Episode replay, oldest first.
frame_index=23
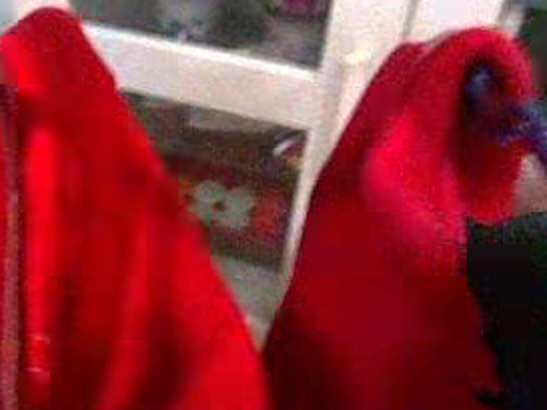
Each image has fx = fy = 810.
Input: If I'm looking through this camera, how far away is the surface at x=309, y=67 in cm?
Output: Approx. 74.9 centimetres.
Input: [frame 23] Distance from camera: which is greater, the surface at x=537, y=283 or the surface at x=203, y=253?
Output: The surface at x=203, y=253.
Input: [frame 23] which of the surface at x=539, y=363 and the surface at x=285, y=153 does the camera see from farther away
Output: The surface at x=285, y=153.
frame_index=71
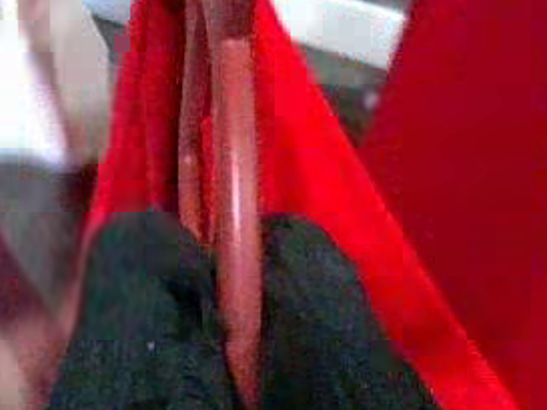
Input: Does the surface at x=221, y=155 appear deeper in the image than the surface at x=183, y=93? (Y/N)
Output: N.
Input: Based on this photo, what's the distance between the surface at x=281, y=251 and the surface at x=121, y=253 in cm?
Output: Approx. 1.6 centimetres.
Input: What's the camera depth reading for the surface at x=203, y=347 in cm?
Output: Approx. 6.8 centimetres.
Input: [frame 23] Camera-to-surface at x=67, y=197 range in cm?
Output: Approx. 21.3 centimetres.
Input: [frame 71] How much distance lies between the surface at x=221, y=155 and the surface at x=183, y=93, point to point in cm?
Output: Approx. 5.3 centimetres.
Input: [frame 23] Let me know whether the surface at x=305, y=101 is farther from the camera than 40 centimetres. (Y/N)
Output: Y.
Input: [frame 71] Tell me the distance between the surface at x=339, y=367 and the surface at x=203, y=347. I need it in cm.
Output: Approx. 1.1 centimetres.
